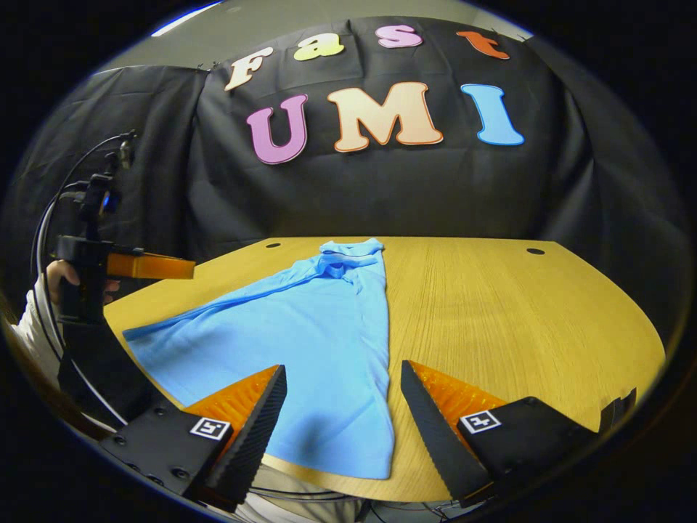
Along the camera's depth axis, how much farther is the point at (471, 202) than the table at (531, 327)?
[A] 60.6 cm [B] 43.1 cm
B
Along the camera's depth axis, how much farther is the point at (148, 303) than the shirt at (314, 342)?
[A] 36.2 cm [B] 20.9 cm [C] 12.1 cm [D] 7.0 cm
C
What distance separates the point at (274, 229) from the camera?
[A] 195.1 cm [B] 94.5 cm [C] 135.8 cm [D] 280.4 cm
B
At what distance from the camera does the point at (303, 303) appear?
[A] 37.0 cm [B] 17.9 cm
A
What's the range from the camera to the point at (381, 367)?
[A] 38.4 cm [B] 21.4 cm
B
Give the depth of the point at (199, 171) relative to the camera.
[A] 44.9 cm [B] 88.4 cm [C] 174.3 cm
B
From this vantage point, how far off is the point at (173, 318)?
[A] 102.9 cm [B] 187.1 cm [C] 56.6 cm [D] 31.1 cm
D
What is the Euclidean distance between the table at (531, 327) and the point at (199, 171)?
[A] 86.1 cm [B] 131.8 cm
B
